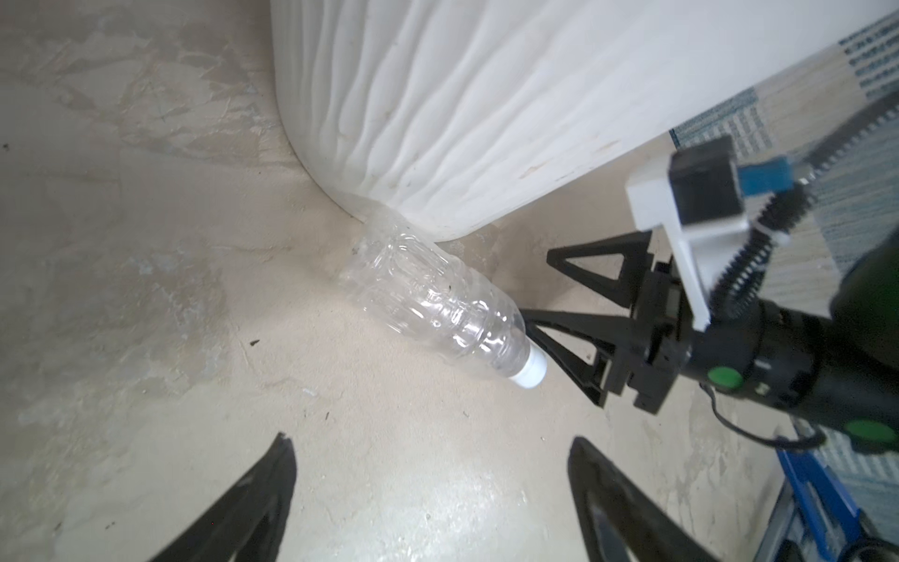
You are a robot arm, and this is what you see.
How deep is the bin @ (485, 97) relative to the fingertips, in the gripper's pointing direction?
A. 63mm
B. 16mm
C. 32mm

A.

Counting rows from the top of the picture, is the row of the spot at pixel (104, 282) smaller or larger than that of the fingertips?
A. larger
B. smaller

B.

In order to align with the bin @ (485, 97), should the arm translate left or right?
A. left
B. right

B.

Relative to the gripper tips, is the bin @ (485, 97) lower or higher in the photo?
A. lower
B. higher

B.

